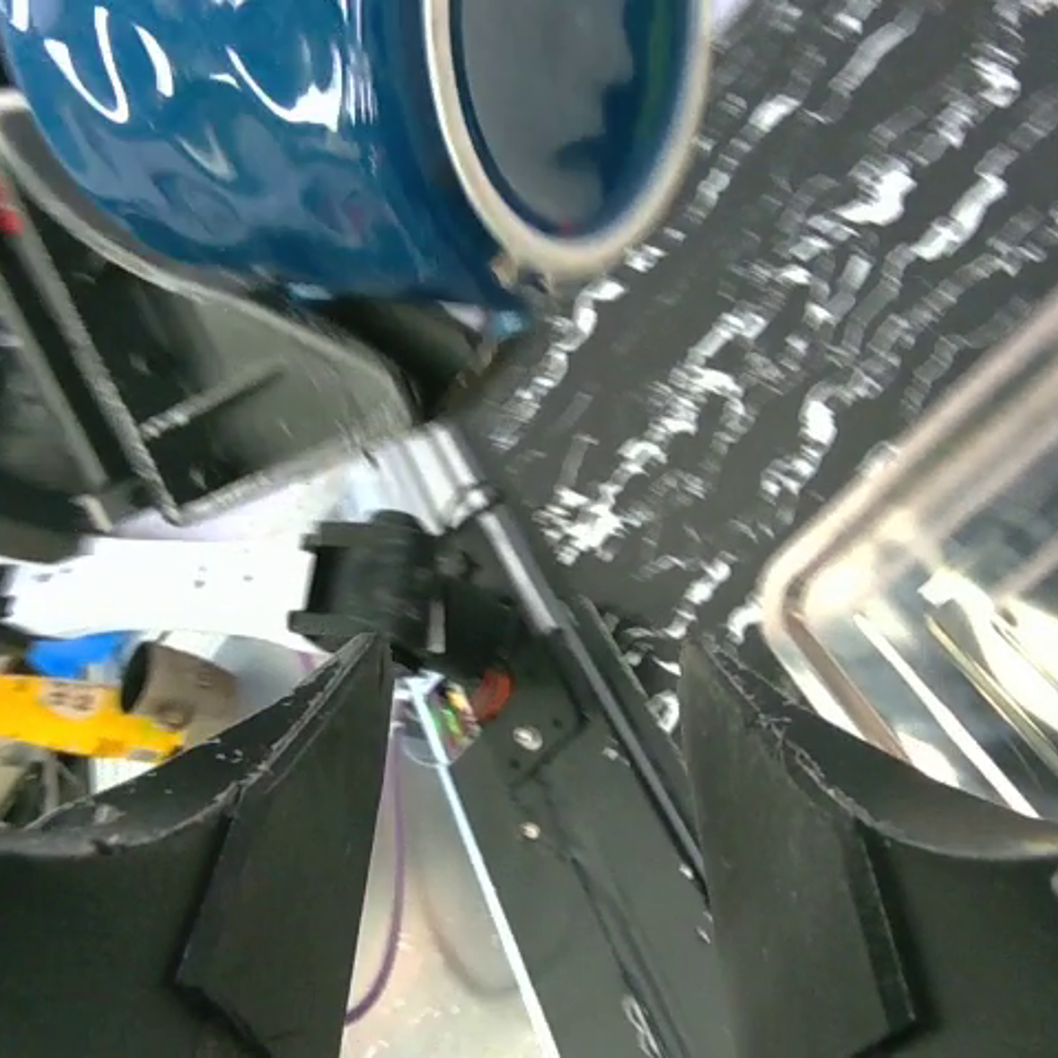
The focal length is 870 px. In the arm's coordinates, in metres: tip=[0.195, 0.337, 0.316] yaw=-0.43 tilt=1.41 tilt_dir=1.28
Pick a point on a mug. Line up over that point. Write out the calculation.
Mug: at (474, 153)
Where the gripper would land: (1022, 842)
Error right in the image ~ 0.040 m, after correcting for the viewing angle (in raw pixels, the point is left of the landing spot)
Error up in the image ~ 0.040 m
Image right, in the arm's axes = (cos(yaw), sin(yaw)) = (cos(-0.43), sin(-0.43)) = (0.909, -0.417)
Image up, in the arm's axes = (-sin(yaw), cos(yaw)) = (0.417, 0.909)
Move = error right * image right + error up * image up = 0.040 * (0.909, -0.417) + 0.040 * (0.417, 0.909) = (0.053, 0.020) m
Target = tip + move = (0.195, 0.337) + (0.053, 0.020) = (0.248, 0.357) m
Distance to move = sqrt(0.053**2 + 0.020**2) = 0.057 m
Already lined up (within 0.02 m)? 0.057 >= 0.02, so no
